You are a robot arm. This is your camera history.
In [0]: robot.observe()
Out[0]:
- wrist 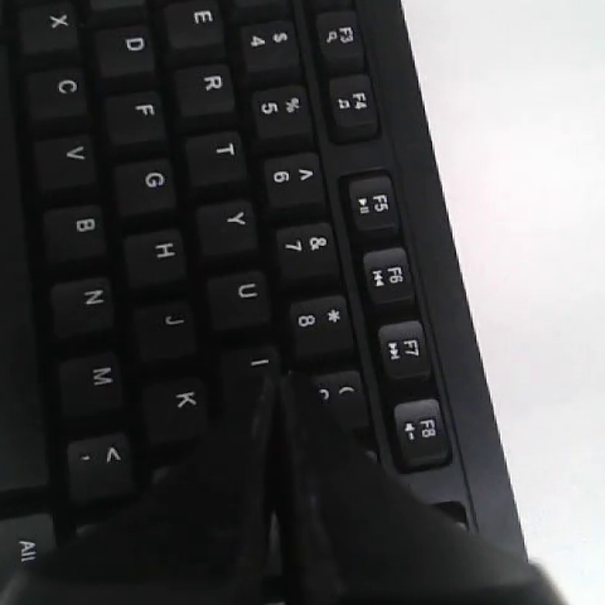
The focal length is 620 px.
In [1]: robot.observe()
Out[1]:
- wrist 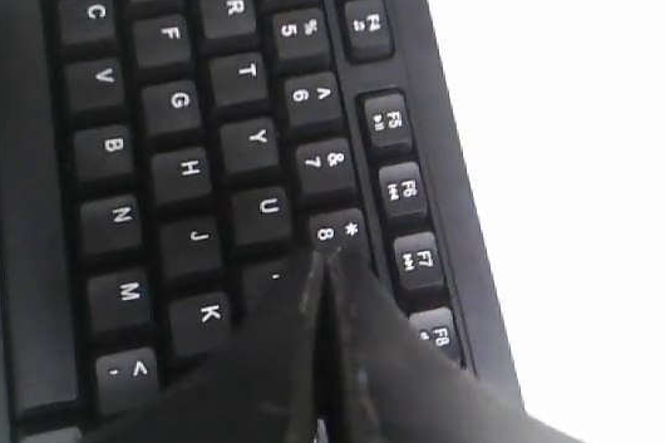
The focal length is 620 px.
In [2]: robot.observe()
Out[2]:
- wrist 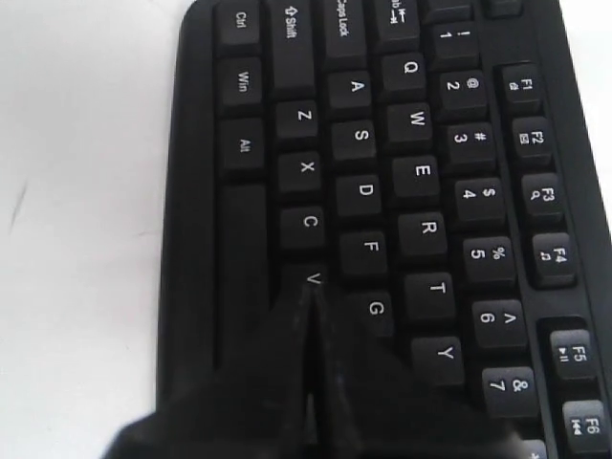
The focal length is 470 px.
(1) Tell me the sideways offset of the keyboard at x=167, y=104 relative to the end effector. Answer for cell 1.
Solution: Left by 40 millimetres.
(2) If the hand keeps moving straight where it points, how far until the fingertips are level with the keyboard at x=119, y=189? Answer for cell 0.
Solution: 54 millimetres.
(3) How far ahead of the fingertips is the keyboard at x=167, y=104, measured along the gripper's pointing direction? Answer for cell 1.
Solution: 58 millimetres.
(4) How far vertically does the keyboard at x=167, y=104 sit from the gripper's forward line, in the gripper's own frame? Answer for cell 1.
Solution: Up by 29 millimetres.
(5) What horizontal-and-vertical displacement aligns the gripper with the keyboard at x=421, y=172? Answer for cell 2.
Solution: Right by 36 millimetres, up by 32 millimetres.
